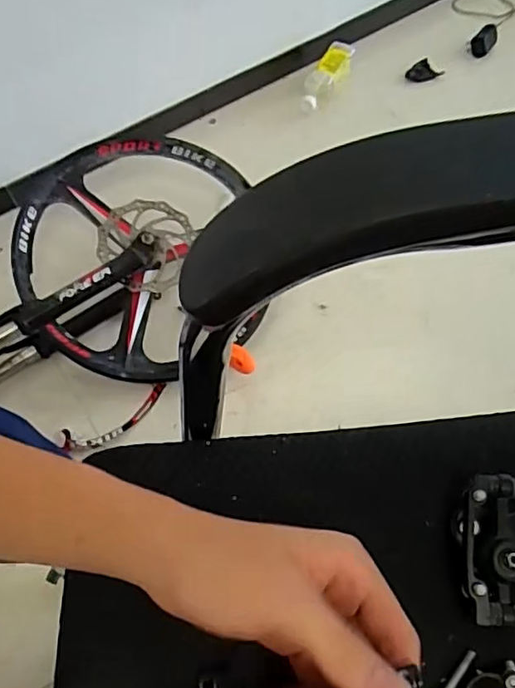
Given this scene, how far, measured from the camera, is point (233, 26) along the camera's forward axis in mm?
1101

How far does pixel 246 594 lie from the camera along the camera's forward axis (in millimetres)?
211

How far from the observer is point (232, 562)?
0.221 metres

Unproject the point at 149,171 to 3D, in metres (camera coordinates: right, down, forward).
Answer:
(-0.196, -0.307, 1.096)

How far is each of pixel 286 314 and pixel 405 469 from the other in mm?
613

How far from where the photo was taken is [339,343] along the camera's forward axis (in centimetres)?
100.5

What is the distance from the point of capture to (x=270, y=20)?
3.794 ft

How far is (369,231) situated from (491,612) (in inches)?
8.74

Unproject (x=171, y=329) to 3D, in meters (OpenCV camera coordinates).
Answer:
(-0.150, -0.022, 1.028)

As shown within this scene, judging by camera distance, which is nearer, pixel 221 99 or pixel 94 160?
pixel 94 160

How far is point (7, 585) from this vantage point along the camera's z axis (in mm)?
749

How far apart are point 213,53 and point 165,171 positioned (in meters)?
0.245

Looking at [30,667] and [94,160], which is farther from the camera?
[94,160]

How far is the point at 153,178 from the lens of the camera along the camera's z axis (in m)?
1.104

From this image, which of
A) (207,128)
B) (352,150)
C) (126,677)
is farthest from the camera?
(207,128)

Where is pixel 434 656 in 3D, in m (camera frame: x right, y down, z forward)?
(0.101, 0.178, 0.312)

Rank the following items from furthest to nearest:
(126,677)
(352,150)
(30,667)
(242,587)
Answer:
(30,667) > (126,677) > (352,150) > (242,587)

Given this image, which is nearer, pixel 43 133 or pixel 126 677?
pixel 126 677

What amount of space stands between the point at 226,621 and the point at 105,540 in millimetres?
69

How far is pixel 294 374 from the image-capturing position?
967 millimetres

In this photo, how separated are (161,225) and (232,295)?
733 millimetres

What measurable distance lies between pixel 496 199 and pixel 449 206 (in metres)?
0.016

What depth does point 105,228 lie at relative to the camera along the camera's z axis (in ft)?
3.082
